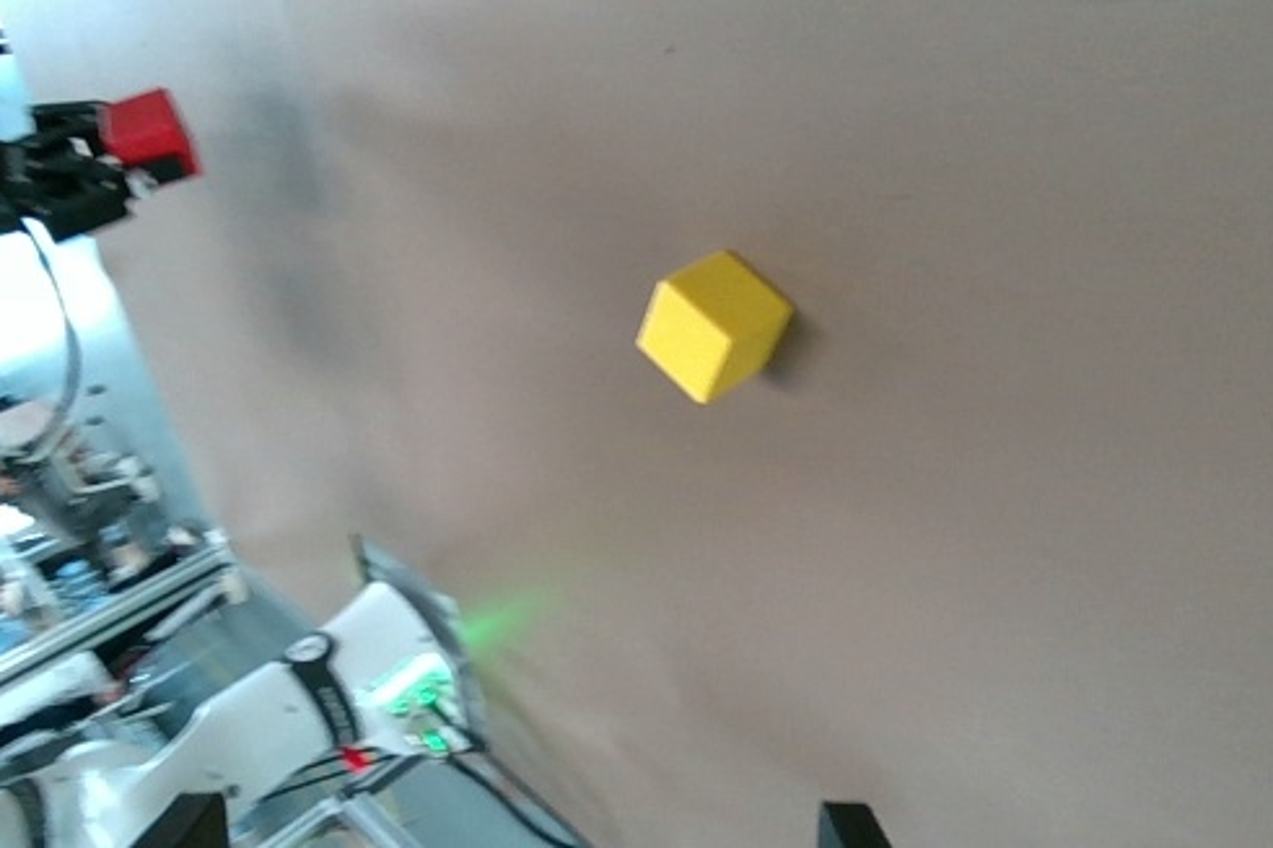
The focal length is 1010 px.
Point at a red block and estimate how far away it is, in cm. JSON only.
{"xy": [141, 128], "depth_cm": 73.8}
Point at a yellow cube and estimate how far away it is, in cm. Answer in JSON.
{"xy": [711, 330], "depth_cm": 48.5}
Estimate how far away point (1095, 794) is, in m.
0.498
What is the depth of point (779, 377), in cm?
53.3
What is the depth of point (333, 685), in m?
1.035
